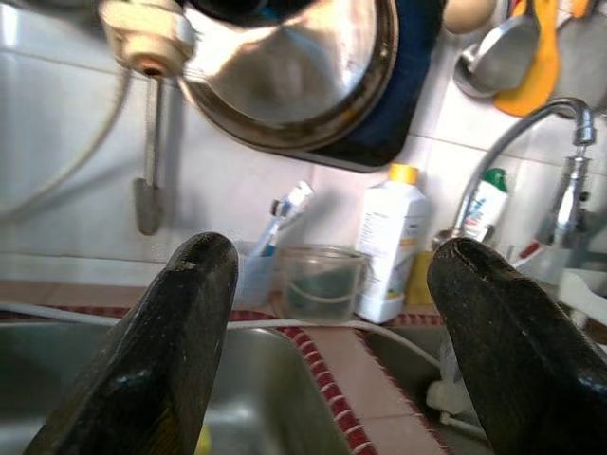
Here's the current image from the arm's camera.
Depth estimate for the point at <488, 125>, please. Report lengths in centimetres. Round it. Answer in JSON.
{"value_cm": 64}

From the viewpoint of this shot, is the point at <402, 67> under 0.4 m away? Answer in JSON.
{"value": false}

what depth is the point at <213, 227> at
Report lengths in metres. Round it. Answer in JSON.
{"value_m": 0.54}

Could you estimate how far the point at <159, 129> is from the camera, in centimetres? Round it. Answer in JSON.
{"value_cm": 46}

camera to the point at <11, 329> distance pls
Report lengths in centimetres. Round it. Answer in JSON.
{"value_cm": 42}

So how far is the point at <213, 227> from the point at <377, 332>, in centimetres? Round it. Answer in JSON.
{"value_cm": 28}

